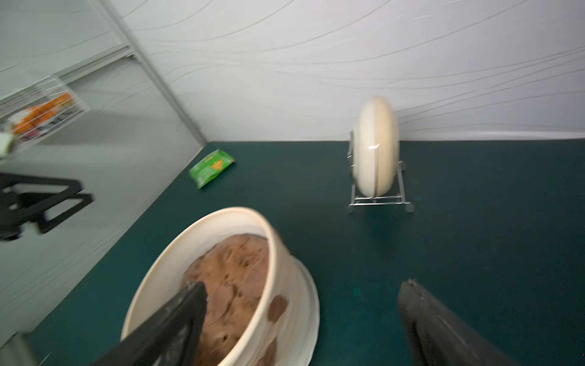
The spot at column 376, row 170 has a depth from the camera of 33.6 centimeters.
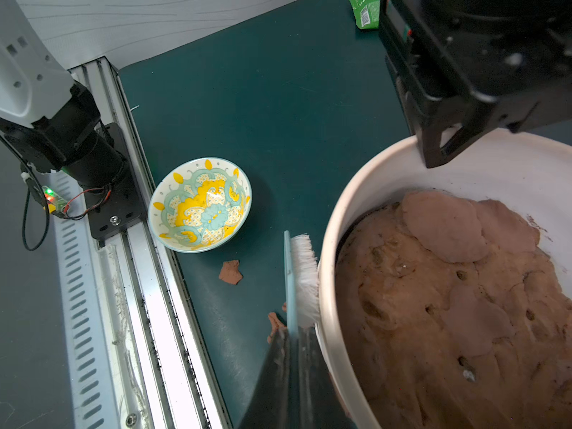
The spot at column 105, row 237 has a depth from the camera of 33.9 centimeters.
